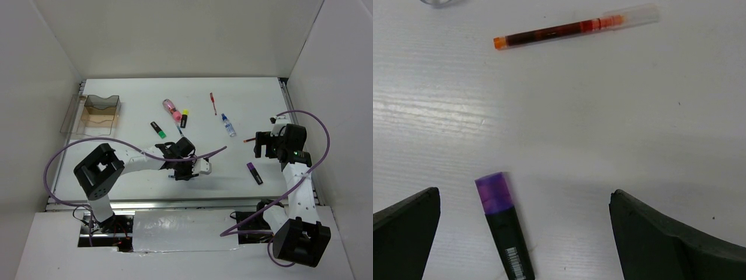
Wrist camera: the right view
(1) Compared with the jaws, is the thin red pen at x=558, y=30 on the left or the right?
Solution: Right
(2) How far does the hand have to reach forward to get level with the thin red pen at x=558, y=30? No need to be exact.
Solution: 0.16m
